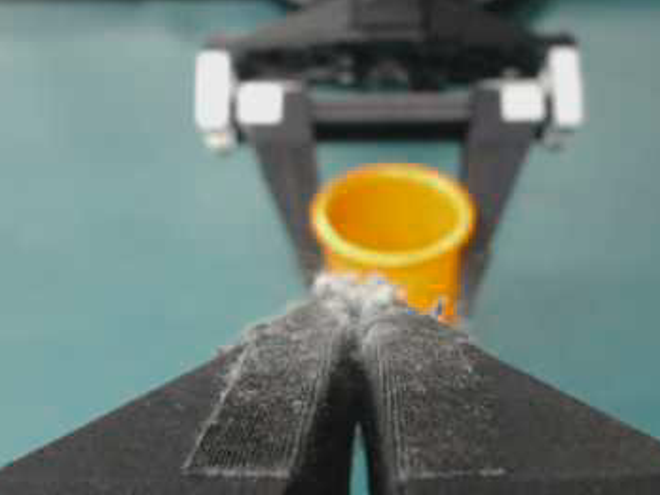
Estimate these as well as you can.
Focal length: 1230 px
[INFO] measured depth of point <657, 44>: 636 millimeters
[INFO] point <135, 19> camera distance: 692 millimeters
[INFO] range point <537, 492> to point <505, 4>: 616 millimeters
